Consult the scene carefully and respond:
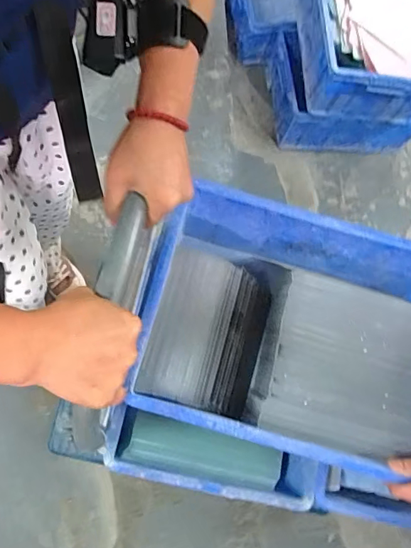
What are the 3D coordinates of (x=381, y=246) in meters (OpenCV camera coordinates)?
(0.270, -0.037, 0.704)

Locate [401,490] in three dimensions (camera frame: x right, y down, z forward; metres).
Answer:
(0.254, 0.284, 0.557)

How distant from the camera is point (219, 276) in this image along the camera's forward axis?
2.238 ft

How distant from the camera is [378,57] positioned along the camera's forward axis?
4.636 feet

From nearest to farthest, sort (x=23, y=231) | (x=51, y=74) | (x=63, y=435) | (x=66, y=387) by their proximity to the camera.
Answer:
(x=66, y=387)
(x=51, y=74)
(x=23, y=231)
(x=63, y=435)

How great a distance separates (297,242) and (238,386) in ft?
0.85

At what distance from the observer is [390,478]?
566 millimetres

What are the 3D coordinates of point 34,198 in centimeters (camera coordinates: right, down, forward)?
(-27.6, -11.7, 69.1)

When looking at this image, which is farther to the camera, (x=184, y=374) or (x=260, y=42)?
(x=260, y=42)

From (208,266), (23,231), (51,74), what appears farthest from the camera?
(208,266)

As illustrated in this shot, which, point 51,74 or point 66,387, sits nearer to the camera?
point 66,387

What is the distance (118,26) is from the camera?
0.37m

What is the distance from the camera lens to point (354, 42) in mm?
1309

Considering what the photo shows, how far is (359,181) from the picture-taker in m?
1.56

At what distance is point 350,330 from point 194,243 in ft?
0.99

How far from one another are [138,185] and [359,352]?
46.3cm

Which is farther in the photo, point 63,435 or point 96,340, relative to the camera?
point 63,435

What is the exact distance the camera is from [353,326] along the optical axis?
2.278 ft

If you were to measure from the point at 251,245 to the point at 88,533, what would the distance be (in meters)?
0.81

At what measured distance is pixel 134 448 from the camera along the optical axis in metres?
0.66

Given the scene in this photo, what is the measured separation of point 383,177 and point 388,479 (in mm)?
1237

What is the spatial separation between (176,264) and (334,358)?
283mm

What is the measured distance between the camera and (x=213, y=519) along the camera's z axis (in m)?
1.05
